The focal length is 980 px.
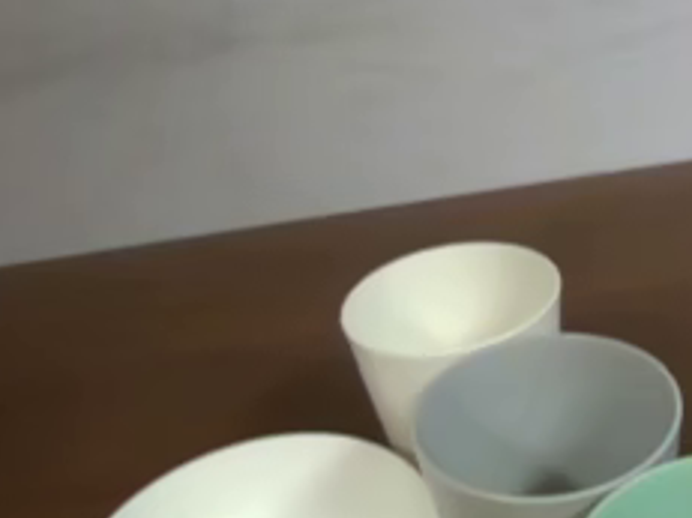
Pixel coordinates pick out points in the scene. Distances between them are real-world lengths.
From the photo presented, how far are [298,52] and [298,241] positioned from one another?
114mm

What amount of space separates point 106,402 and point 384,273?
200 mm

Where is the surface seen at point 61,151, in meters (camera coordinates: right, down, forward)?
(-0.181, -0.068, 0.649)

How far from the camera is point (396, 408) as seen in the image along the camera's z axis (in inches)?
12.94

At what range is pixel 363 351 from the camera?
1.081 ft

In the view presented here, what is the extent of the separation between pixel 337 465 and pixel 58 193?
37.9cm

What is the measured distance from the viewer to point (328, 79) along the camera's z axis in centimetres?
60.5

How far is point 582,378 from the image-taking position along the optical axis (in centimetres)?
29.9

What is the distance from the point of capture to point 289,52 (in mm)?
601

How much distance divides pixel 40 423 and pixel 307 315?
14.5 cm

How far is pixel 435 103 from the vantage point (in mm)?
602

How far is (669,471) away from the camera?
0.23 m

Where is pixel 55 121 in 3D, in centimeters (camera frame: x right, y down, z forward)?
(-18.2, -8.6, 64.1)

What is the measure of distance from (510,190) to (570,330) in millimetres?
178

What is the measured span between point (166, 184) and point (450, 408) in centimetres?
39.7

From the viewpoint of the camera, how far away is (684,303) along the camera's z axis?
1.478 feet

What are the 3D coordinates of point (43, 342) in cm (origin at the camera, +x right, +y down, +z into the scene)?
(-17.1, 4.9, 56.9)

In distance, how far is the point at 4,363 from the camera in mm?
556
